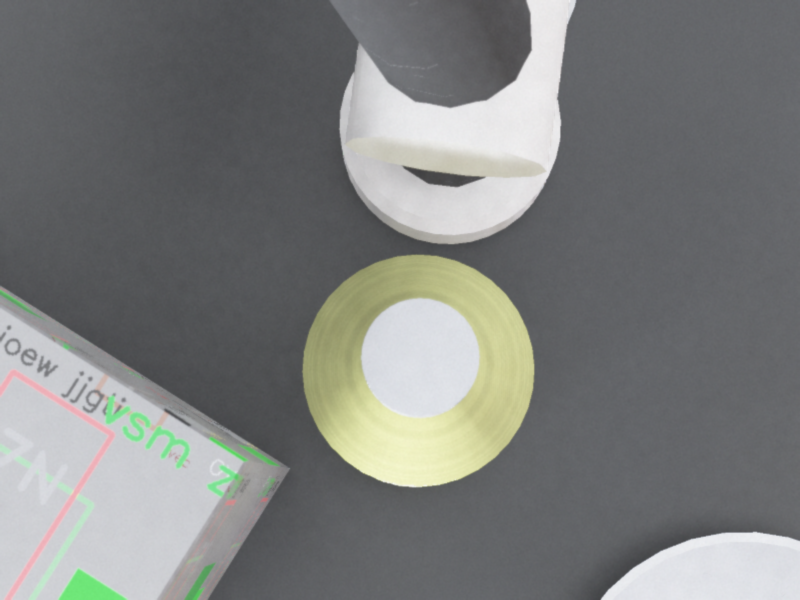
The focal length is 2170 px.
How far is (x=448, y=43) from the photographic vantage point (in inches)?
19.80

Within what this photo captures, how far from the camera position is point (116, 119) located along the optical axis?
755 millimetres

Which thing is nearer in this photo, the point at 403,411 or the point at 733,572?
the point at 403,411

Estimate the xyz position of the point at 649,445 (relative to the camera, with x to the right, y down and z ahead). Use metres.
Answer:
(0.086, 0.050, 0.746)

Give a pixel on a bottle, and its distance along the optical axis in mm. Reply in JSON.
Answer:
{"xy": [418, 370], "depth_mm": 553}

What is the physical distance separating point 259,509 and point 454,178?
4.99 inches

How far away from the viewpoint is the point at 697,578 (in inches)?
28.76

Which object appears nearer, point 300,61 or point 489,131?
point 489,131

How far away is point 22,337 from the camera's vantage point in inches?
21.29

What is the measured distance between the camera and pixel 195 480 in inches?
21.17

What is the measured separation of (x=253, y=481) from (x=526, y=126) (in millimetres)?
125

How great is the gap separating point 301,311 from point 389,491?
0.069 m

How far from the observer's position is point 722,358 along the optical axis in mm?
748

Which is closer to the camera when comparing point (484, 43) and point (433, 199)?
point (484, 43)

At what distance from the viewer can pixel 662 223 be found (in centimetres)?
75.2

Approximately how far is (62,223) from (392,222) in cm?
11.6

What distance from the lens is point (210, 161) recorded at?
75.4 cm

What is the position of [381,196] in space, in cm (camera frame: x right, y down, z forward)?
(-0.6, -3.4, 71.8)
